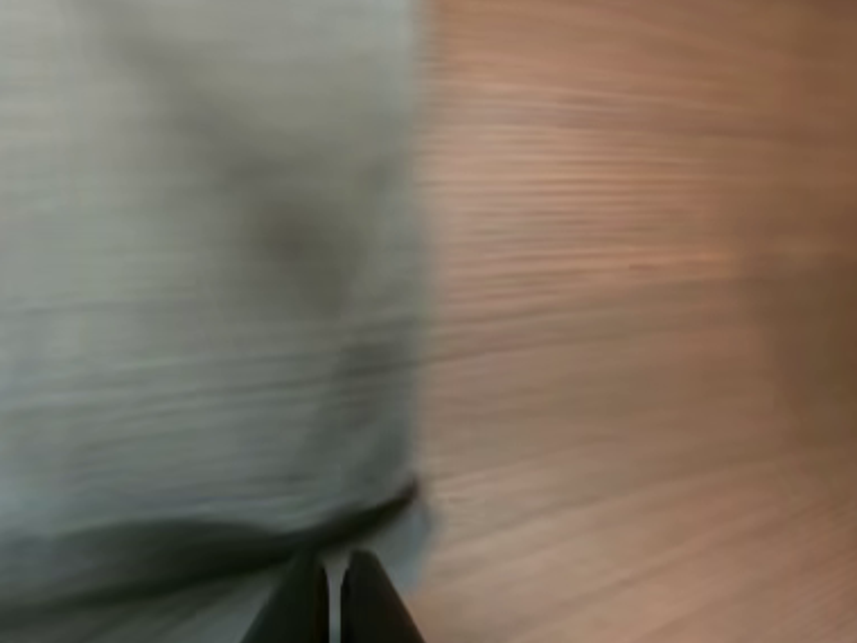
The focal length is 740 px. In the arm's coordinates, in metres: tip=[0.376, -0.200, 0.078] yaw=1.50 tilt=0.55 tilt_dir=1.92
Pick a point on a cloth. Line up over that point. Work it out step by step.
Cloth: pixel (21, 247)
Where the gripper would land: (158, 399)
Error right in the picture ~ -0.026 m
Error up in the picture ~ 0.035 m
Picture right, in the arm's axes = (cos(yaw), sin(yaw)) = (cos(1.50), sin(1.50)) = (0.071, 0.997)
Picture up, in the arm's axes = (-sin(yaw), cos(yaw)) = (-0.997, 0.071)
Move = error right * picture right + error up * picture up = -0.026 * (0.071, 0.997) + 0.035 * (-0.997, 0.071) = (-0.037, -0.023) m
Goal = tip + move = (0.376, -0.200) + (-0.037, -0.023) = (0.339, -0.223) m
Distance to move = sqrt((-0.037)**2 + (-0.023)**2) = 0.044 m
Lined up before the move (within 0.02 m)? 0.044 >= 0.02, so no
